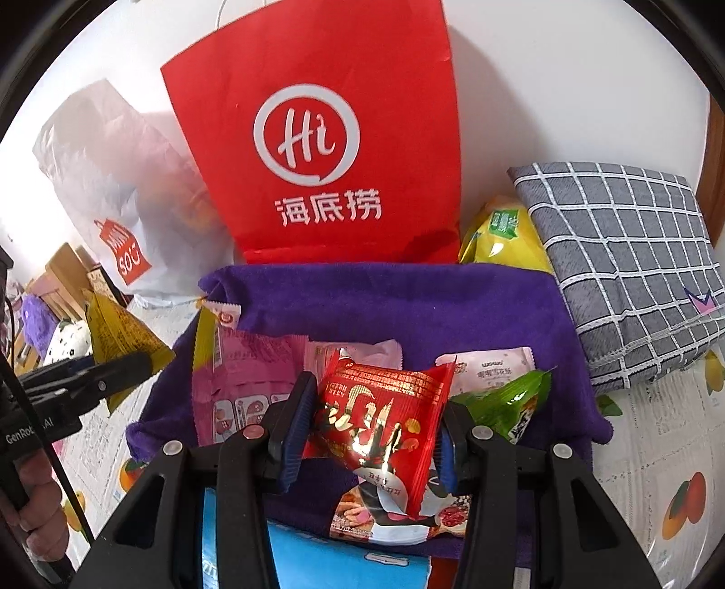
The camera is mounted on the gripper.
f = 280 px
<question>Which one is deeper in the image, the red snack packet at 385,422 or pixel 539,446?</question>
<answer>pixel 539,446</answer>
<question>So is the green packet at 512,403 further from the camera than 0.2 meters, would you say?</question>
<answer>No</answer>
